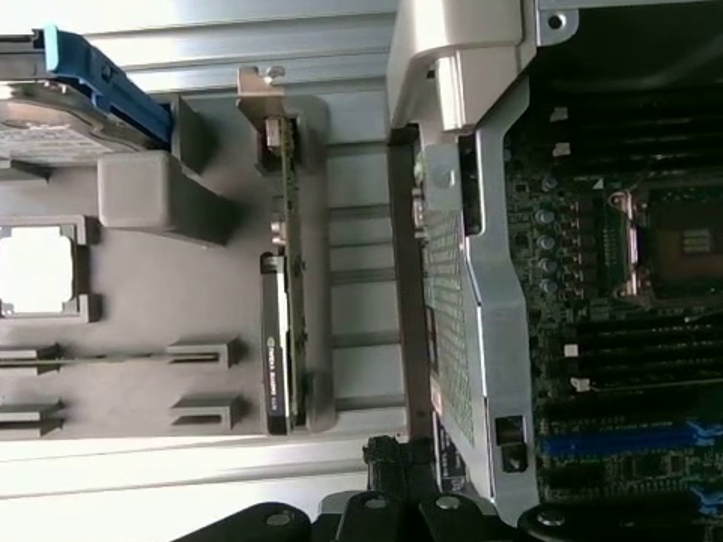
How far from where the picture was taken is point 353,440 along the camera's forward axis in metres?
0.371

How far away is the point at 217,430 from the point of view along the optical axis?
343 millimetres

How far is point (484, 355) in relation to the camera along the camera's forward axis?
20.2 centimetres

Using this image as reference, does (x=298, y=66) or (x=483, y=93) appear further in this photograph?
(x=298, y=66)

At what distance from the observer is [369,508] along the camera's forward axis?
10.6cm

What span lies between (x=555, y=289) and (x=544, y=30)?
0.579ft

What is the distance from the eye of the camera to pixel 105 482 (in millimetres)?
372

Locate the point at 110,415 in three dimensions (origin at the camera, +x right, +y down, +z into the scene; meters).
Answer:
(-0.155, 0.089, 0.364)

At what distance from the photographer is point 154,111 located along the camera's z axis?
30.4 centimetres

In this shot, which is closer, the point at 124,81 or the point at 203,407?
the point at 124,81

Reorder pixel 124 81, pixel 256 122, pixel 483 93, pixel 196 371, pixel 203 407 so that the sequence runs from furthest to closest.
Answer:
pixel 196 371 → pixel 203 407 → pixel 256 122 → pixel 124 81 → pixel 483 93

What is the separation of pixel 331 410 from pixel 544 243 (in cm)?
16.3

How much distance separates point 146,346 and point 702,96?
368mm

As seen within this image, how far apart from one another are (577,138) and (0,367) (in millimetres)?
360

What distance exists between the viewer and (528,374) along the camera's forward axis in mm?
202

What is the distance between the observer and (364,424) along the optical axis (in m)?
0.371

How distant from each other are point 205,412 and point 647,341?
264mm

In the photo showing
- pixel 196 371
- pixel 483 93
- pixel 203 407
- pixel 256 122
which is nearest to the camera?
pixel 483 93

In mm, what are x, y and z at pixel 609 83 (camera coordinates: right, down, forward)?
(142, -107, 337)

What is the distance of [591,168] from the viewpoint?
0.350 meters

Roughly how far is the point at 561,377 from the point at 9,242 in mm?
336

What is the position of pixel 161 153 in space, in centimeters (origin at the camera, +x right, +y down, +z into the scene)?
(-7.6, -4.5, 22.6)

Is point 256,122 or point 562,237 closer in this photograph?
point 256,122
